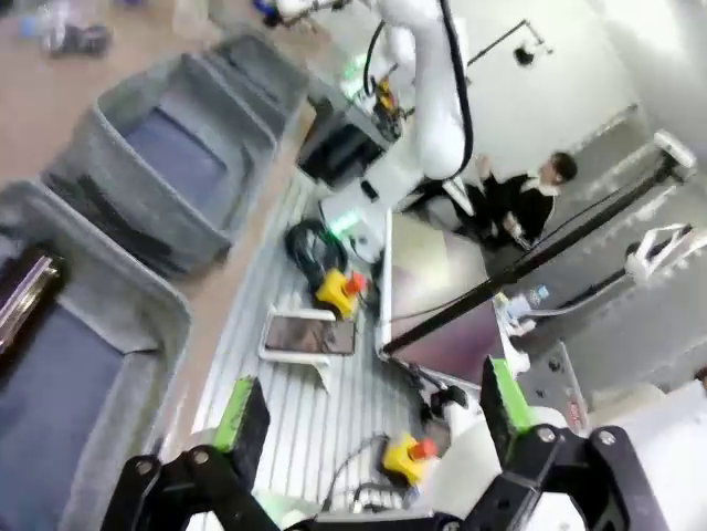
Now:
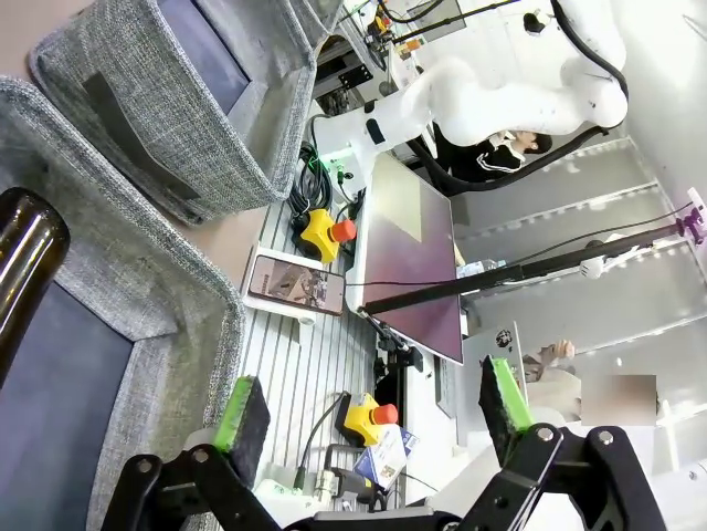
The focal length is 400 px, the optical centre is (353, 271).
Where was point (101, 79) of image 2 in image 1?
[86, 175]
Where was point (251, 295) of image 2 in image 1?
[268, 349]
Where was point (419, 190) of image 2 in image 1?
[443, 240]
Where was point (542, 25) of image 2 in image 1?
[531, 56]
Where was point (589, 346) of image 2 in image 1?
[669, 358]
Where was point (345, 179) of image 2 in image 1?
[359, 243]
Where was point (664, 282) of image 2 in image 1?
out of view
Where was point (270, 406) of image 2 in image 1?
[297, 447]
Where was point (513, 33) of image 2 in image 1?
[517, 73]
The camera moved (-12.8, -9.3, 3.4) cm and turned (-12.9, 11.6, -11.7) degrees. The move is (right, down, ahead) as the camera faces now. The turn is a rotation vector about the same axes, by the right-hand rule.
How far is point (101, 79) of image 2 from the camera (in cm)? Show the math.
Same point in image 1: (86, 175)
Lens distortion: too large to triangulate
Depth by eye ≈ 20.3 cm
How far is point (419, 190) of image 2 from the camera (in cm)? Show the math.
Same point in image 1: (443, 240)
Lens distortion: small
With the camera's turn undone = (443, 240) rotated by (12.9, -11.6, 11.7) degrees = (376, 160)
Parallax in x = 376 - 419 = -43 px
Pixels from centre = 376 - 353 = 23 px
Depth = (focal length · move right - pixels from centre · move ahead) / parallax = (400 · (-12.8) - 23 · 3.4) / (-43) = (-5120 - 78.2) / (-43) = -5198.2 / (-43) = 120.9 cm
